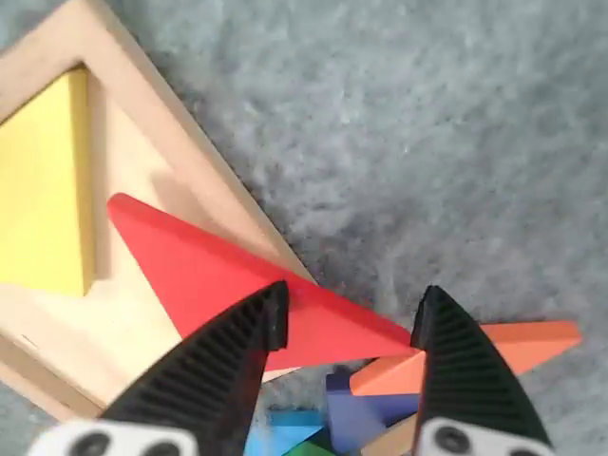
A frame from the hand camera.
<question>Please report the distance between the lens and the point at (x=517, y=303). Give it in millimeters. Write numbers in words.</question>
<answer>one hundred thirty-eight millimetres</answer>
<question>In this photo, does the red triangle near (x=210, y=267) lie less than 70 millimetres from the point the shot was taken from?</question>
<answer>no</answer>
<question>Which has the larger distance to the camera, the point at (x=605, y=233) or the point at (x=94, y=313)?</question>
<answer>the point at (x=94, y=313)</answer>
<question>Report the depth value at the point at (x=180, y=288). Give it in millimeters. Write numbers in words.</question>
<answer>one hundred twenty-nine millimetres</answer>
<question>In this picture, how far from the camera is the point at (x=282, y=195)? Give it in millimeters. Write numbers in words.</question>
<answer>one hundred twenty-three millimetres</answer>
